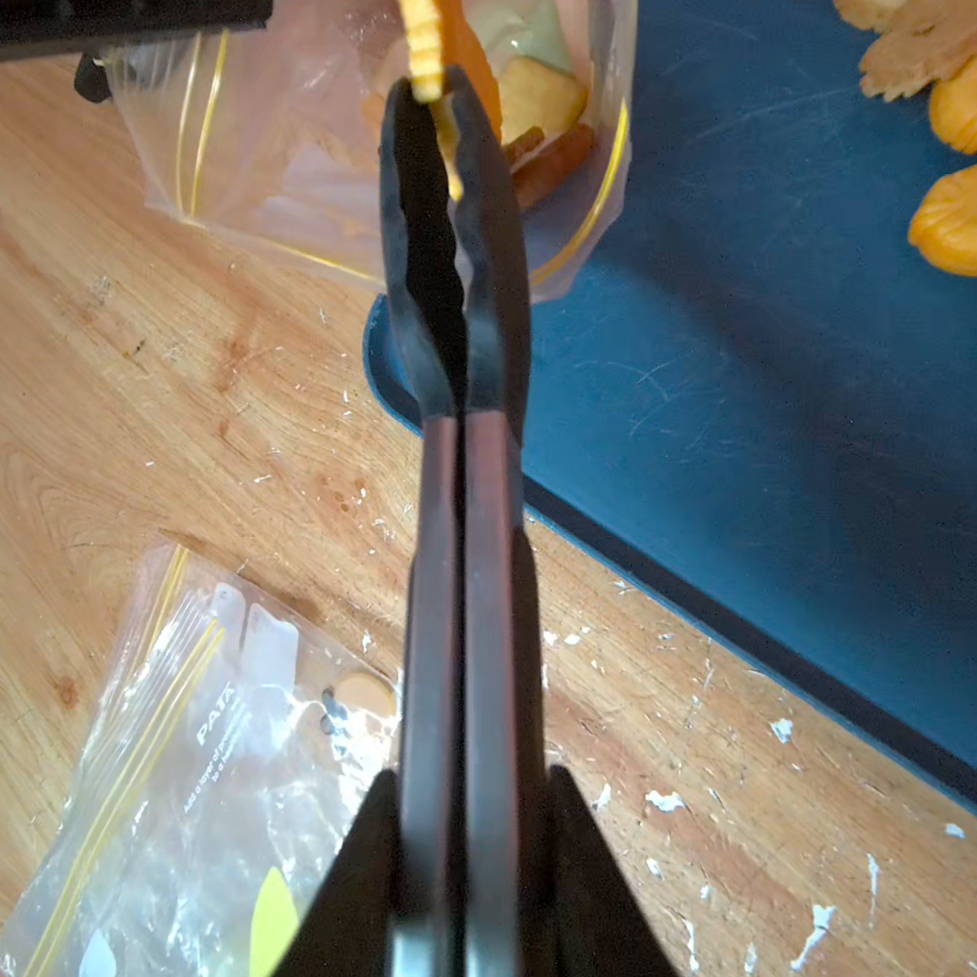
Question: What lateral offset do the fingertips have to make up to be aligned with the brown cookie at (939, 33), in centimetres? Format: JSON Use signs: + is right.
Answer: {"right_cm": 14.5}

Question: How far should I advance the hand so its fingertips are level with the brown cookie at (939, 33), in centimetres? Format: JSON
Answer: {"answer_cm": 15.7}

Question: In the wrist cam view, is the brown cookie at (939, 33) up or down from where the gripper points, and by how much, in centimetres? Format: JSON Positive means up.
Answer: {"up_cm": 12.5}

